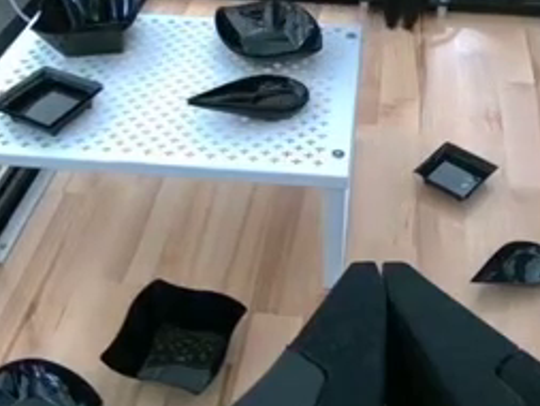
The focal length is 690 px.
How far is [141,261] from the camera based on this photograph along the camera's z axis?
62.4 centimetres

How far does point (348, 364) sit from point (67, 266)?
1.917ft

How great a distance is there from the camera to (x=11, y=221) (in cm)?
65.8

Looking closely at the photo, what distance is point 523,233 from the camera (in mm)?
629

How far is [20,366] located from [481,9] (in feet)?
2.38

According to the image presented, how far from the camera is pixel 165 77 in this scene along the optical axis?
586mm

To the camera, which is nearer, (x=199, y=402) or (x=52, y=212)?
(x=199, y=402)

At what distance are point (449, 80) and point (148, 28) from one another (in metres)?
0.37

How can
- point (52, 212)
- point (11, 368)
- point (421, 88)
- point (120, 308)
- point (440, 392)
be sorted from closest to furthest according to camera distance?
point (440, 392)
point (11, 368)
point (120, 308)
point (52, 212)
point (421, 88)

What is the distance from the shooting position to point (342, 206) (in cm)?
51.7

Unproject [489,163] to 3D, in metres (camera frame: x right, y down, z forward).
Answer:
(0.221, -0.040, 0.678)

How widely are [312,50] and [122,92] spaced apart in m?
0.16

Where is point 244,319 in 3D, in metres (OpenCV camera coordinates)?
(-0.020, 0.094, 0.569)

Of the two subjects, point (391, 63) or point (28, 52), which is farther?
point (391, 63)

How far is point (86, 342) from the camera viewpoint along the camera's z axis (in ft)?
1.85

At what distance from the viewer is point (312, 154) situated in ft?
1.68

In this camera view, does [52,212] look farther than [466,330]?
Yes

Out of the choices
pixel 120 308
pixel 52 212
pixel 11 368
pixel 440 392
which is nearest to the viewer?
pixel 440 392

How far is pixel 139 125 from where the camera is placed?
0.55 meters

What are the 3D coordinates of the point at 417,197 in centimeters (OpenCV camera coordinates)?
(14.5, -0.5, 66.8)

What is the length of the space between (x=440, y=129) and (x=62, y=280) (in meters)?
0.41

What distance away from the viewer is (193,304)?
556 mm

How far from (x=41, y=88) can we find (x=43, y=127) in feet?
0.15
